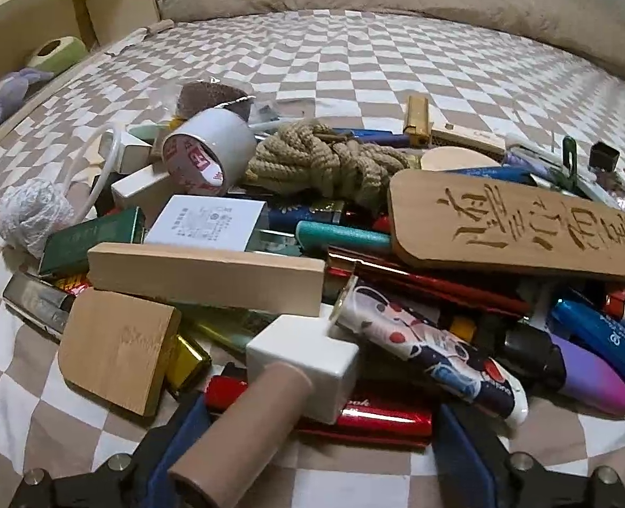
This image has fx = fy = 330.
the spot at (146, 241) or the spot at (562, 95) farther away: The spot at (562, 95).
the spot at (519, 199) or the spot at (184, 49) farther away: The spot at (184, 49).
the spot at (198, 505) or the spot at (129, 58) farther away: The spot at (129, 58).
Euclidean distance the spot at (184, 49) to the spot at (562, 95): 64.4 centimeters.
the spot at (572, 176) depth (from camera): 16.3 centimeters.
